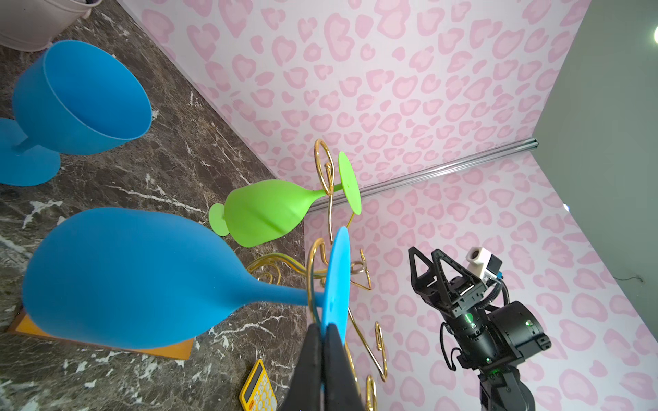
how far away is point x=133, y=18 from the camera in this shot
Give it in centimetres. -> 45.9 centimetres.
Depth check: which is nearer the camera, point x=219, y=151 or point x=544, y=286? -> Point x=219, y=151.
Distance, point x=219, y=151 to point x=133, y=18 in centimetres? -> 28.2 centimetres.
